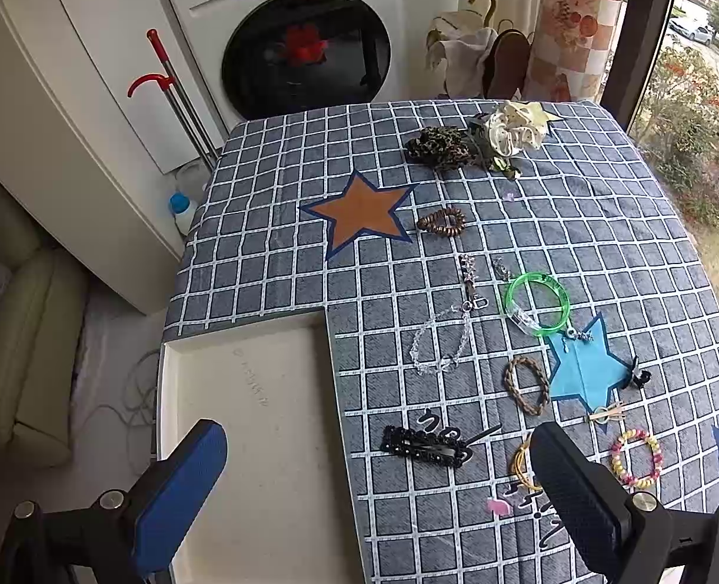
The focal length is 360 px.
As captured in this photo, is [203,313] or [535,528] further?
[203,313]

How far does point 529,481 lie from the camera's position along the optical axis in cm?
29.0

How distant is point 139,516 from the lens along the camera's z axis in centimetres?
6.0

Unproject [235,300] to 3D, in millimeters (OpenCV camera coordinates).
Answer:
(-158, 10, 446)

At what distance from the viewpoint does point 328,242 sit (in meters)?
0.464

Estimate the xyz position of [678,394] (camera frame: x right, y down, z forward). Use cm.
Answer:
(37.9, 11.4, 29.4)

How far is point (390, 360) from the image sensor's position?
375 millimetres

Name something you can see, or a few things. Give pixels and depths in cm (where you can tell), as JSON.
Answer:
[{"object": "washing machine", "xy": [302, 34], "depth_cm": 80.9}, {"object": "cream sofa", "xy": [2, 358]}, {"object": "pastel bead bracelet", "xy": [635, 458]}, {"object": "braided brown bracelet", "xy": [527, 384]}, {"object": "green bangle", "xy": [539, 303]}, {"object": "brown bead bracelet", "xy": [442, 221]}]

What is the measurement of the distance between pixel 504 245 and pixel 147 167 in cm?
103.5

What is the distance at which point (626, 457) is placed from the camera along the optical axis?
0.278m

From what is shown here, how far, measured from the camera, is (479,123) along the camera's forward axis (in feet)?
1.605

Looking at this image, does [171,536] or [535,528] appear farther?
[535,528]

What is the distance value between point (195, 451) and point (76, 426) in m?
1.403

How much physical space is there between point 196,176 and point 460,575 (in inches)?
49.31

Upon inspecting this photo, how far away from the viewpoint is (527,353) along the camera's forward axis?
0.356 m

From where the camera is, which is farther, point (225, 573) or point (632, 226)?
point (632, 226)

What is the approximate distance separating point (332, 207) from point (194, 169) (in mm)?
864

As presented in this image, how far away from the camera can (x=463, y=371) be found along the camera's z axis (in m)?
0.357
